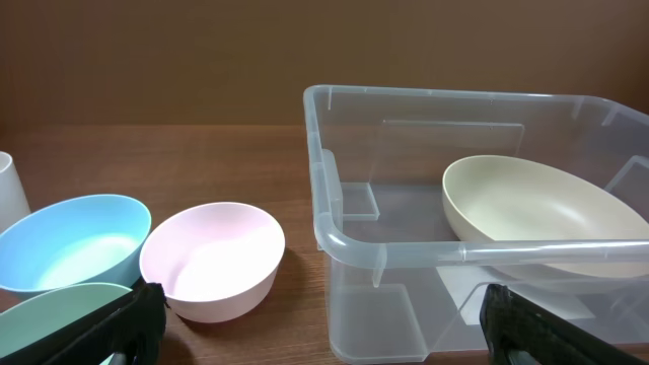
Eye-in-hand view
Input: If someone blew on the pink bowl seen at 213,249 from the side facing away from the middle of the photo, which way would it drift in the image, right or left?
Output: right
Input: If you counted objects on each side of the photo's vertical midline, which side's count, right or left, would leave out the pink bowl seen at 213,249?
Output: right
